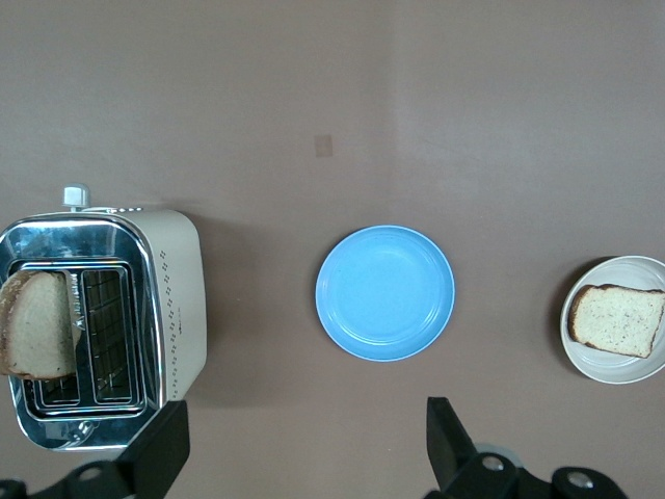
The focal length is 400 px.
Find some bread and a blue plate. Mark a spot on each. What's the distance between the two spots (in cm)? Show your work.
Bread: pixel (615, 319), depth ≈ 59.8 cm
Blue plate: pixel (387, 283), depth ≈ 58.5 cm
Gap across the image ≈ 34.9 cm
Depth gap = 59.8 − 58.5 = 1.3 cm
Distance = √(gap across the image² + depth gap²) = √(34.9² + 1.3²) = 34.9 cm
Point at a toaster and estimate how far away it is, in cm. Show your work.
Location: (130, 264)
Edges: (96, 208), (116, 448)
Apparent size = √((116 − 96)² + (448 − 208)²) = 241 px
Physical size ≈ 25.4 cm
Depth = focal length × physical size ÷ apparent size = 400 × 25.4 ÷ 241 = 42.2 cm
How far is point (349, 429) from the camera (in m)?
0.624
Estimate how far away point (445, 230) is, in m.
0.585
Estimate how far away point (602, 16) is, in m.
0.552
